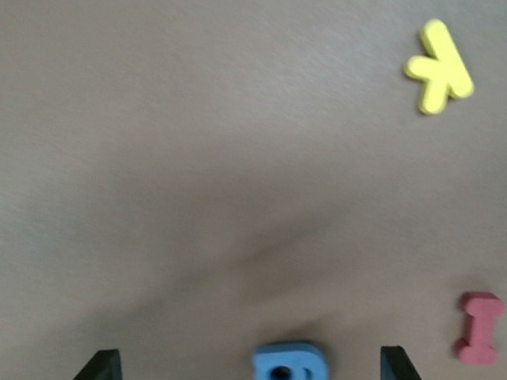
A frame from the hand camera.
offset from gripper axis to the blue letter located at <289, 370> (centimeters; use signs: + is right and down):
(2, 3)
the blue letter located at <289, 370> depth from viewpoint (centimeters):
21
